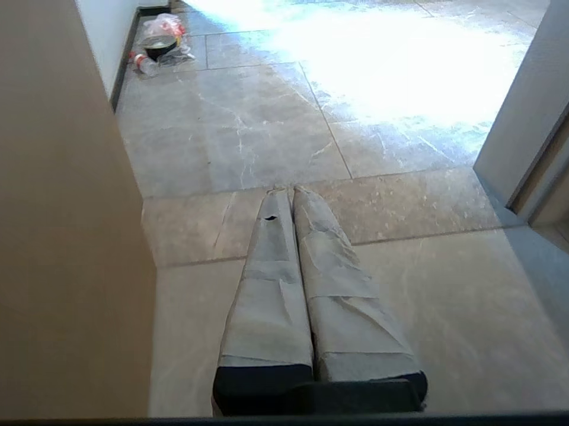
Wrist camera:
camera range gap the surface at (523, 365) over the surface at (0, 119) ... 0.44 m
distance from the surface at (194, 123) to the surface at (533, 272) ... 1.11 m
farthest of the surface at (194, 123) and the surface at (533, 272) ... The surface at (194, 123)
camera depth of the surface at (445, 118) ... 1.41 m
